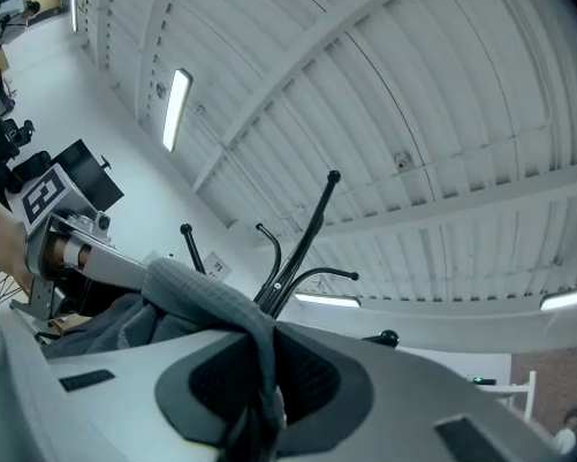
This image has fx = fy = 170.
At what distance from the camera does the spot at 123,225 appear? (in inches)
around 75.2 in
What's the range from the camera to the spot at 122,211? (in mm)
around 1918 mm
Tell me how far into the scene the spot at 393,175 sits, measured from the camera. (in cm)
around 130.5 cm
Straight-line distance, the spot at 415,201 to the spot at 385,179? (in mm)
around 329 mm
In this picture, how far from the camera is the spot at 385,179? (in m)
around 1.357 m
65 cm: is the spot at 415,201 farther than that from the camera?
yes
